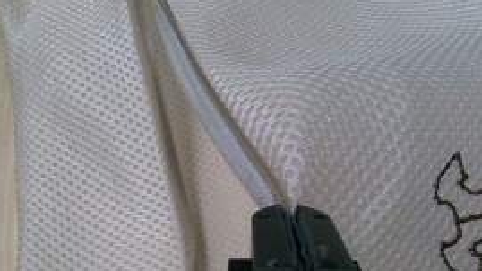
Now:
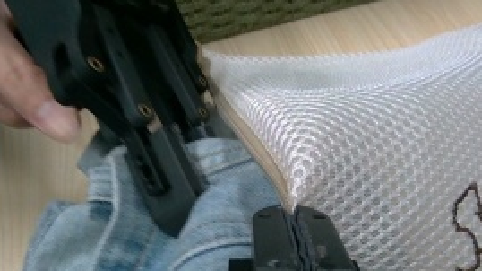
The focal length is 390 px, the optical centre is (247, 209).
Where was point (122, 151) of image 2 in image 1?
moved
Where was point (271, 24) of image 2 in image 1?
out of view
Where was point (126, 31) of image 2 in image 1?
out of view
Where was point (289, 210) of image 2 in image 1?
moved
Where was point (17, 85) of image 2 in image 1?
out of view
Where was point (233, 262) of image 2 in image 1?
on the gripper
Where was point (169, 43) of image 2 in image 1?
moved
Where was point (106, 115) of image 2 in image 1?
moved
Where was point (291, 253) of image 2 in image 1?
on the gripper
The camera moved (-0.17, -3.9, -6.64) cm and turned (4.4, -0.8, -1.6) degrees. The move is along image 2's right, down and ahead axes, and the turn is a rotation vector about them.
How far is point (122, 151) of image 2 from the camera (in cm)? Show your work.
Same point in image 1: it moved, so can't triangulate
Depth by eye ≈ 15.5 cm
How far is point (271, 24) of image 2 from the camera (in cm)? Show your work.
Same point in image 1: out of view, so can't triangulate
Depth by eye ≈ 36.2 cm
